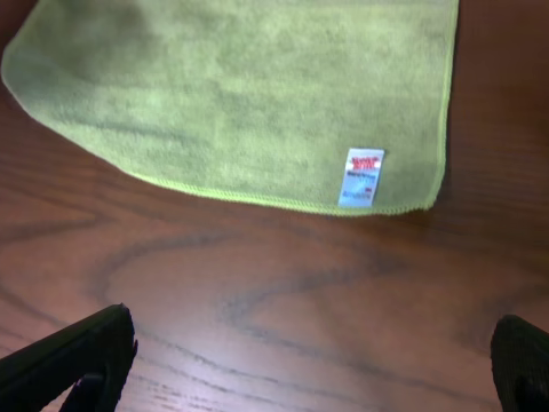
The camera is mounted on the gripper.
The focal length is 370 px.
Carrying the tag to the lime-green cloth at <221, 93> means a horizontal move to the left in the frame.
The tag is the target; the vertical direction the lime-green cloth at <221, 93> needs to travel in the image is down.
